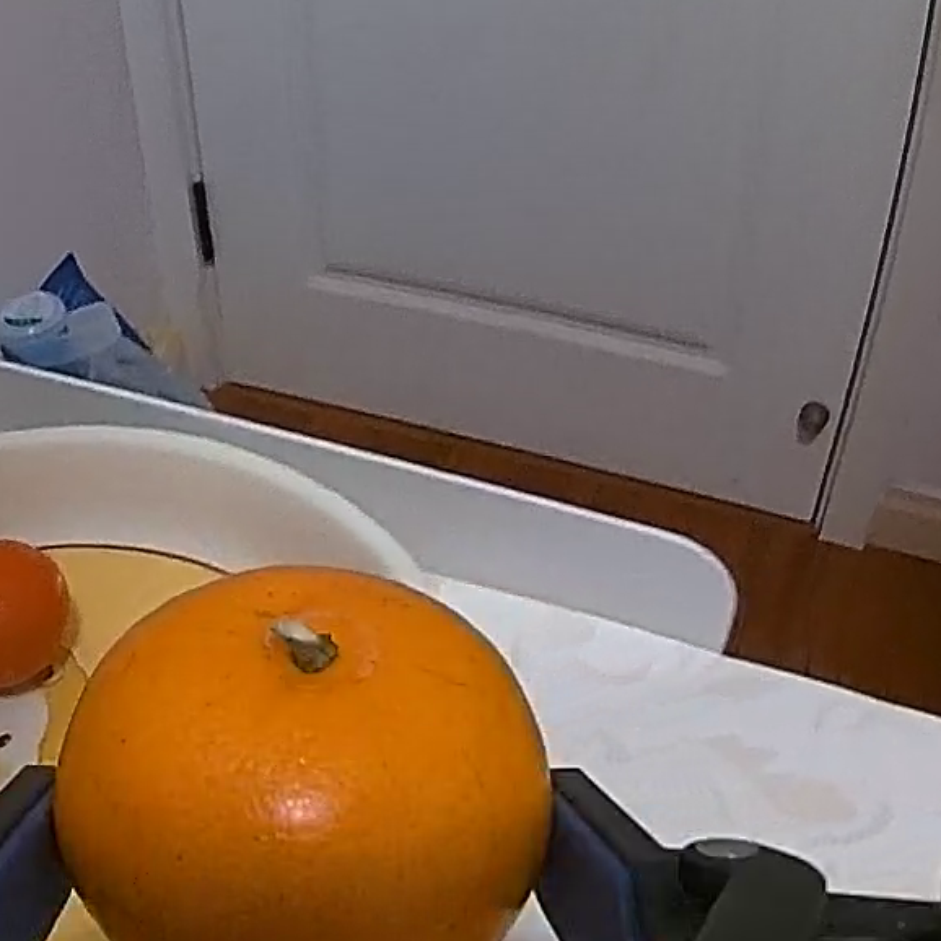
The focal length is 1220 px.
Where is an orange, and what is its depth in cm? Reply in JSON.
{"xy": [298, 798], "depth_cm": 11.2}
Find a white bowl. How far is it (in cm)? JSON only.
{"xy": [217, 505], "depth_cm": 30.9}
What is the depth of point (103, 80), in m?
1.260
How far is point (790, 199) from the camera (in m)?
1.082
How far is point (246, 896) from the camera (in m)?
0.111
